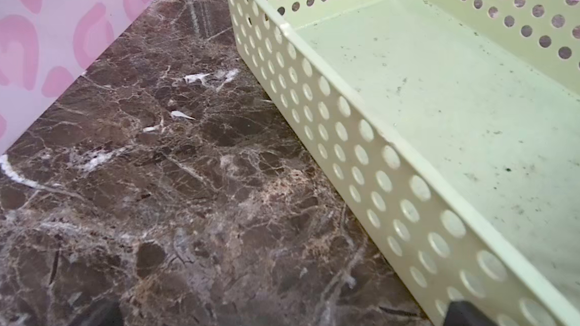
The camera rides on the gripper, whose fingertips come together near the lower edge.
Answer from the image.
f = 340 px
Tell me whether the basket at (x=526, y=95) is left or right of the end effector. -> Right.
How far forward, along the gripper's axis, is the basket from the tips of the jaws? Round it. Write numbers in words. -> Seventeen centimetres.
